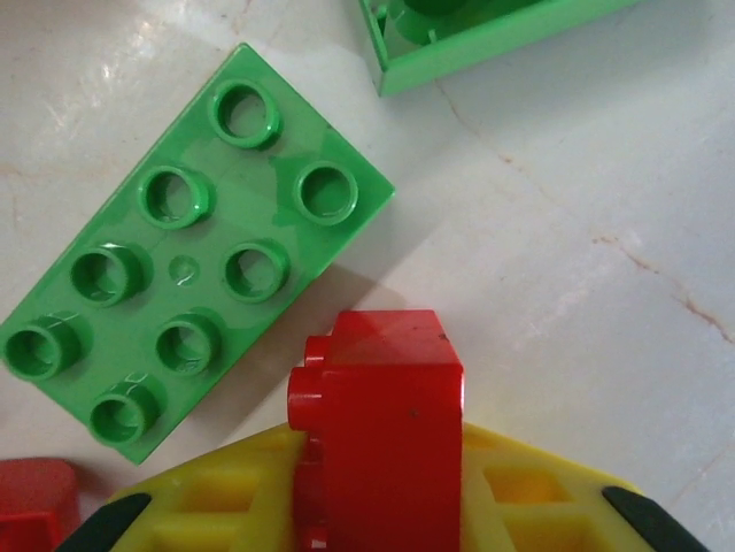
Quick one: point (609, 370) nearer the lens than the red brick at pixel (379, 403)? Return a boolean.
false
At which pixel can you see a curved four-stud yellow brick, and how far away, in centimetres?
not in the image
